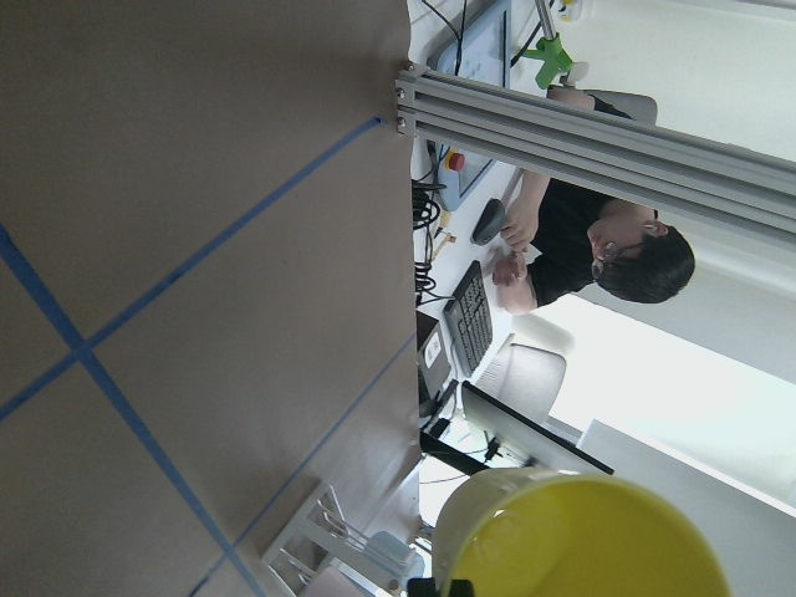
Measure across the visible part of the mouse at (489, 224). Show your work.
Real size ≈ 10.0 cm
Edge pixels: (480, 243), (501, 201)
Size in the image = √((501 − 480)² + (243 − 201)²) = 47 px
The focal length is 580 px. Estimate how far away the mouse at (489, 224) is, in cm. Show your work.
Depth = focal length × real size / size in the image = 580 × 10.0 / 47 = 123.4 cm
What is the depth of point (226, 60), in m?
0.397
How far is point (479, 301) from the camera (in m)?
1.404
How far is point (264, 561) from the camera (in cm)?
76.4
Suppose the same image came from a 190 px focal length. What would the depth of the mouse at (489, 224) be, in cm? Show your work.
Depth = focal length × real size / size in the image = 190 × 10.0 / 47 = 40.4 cm
